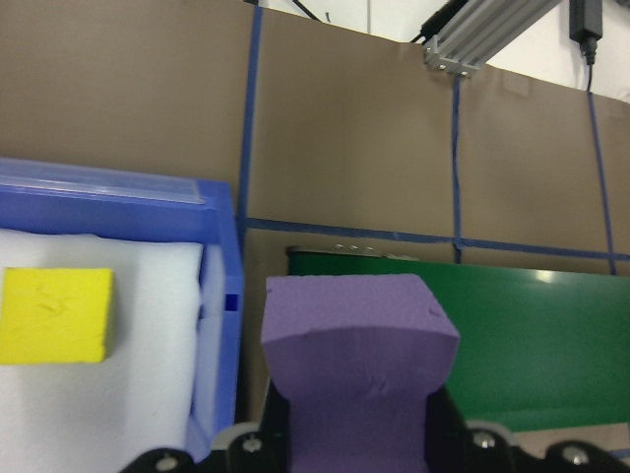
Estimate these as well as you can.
Query: For this image, determine the depth of the purple block near x=359, y=366.
Result: approx. 135 mm
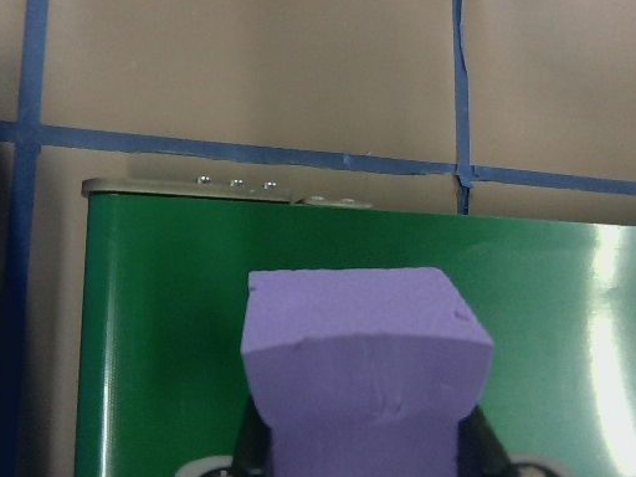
Query: For this image, determine the depth of the belt near x=163, y=331.
Result: approx. 224 mm
